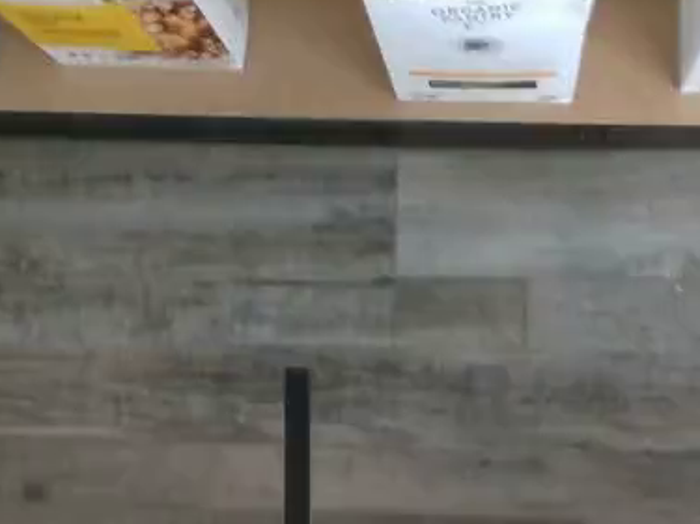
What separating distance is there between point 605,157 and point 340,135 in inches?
7.72

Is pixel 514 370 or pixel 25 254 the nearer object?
pixel 514 370

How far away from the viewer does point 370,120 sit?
2.558 ft

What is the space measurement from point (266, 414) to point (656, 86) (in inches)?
14.25

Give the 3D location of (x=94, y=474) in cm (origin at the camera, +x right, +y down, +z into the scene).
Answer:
(-18.9, 15.8, 84.4)

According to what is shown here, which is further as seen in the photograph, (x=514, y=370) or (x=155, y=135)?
(x=155, y=135)

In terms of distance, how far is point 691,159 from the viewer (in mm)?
813

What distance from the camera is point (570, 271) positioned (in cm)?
81.2

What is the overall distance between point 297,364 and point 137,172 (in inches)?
7.65

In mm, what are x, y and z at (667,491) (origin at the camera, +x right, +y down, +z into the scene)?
(223, 161, 776)

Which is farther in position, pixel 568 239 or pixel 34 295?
pixel 34 295

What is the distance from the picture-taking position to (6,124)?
0.853 m

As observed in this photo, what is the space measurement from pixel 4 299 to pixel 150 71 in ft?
0.707

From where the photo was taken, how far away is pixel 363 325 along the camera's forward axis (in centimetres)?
82.9

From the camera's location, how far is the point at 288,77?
2.591ft

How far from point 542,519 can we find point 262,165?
0.335 m

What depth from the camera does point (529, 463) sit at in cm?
79.5

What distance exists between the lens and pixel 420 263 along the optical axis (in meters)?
0.830

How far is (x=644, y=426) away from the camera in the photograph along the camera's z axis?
0.786 meters

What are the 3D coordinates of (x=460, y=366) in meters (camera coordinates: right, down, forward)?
(0.080, 0.076, 0.813)

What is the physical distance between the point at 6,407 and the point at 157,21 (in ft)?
1.088
